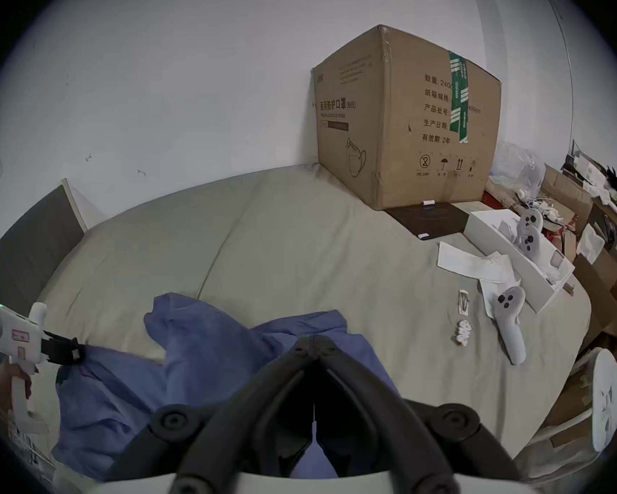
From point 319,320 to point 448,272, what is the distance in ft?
0.85

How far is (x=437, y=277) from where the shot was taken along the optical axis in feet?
1.04

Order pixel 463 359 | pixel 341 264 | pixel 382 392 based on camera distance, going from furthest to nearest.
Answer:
pixel 341 264 > pixel 463 359 > pixel 382 392

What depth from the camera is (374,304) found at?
28.6 centimetres

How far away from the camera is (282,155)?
3.094 ft

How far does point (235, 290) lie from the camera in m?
0.33

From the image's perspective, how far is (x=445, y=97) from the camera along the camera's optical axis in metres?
0.36

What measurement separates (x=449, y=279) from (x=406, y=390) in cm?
22.0

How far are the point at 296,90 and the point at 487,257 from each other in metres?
0.97

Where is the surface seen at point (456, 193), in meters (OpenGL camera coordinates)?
(0.502, 0.187, -0.557)

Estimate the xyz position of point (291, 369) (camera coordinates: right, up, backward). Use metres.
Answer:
(-0.007, -0.051, -0.075)

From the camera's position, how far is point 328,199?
596 millimetres

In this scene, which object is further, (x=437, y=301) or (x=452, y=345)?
(x=437, y=301)

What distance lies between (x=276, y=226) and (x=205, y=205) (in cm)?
34.3

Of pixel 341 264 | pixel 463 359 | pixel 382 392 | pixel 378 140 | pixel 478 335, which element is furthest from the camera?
pixel 378 140

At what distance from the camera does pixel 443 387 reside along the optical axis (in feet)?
0.56

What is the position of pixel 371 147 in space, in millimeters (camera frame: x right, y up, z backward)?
(164, 265, -481)

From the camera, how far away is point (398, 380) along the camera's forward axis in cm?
19.2

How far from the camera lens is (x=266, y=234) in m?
0.46

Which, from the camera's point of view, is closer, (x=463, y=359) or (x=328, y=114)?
(x=463, y=359)

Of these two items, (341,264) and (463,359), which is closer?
(463,359)

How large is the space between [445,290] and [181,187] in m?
1.13

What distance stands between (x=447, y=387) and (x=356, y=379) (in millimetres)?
220
